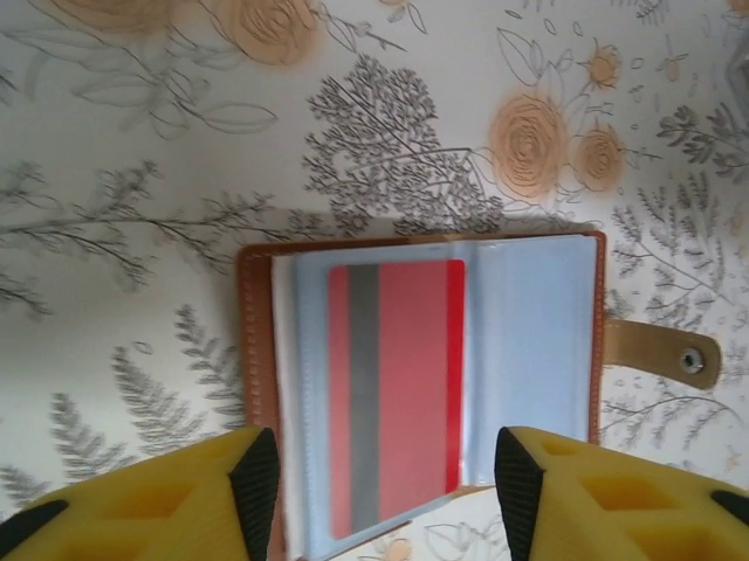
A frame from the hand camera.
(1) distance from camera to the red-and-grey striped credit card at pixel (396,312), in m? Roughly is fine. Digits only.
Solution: 0.14
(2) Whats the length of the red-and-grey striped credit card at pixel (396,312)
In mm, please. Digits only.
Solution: 85
